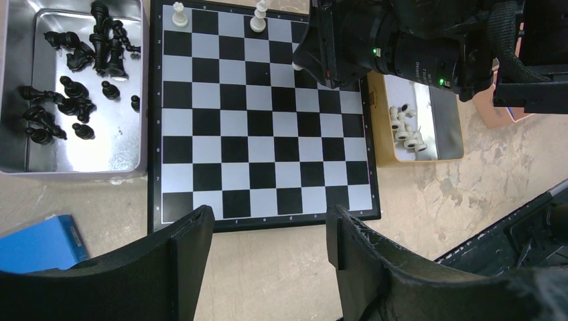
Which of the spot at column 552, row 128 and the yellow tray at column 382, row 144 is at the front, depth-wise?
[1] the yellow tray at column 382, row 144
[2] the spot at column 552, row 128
1
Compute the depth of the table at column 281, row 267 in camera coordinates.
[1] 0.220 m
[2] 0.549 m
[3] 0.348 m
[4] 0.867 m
3
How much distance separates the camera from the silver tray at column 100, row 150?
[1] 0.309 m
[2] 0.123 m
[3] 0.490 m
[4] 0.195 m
1
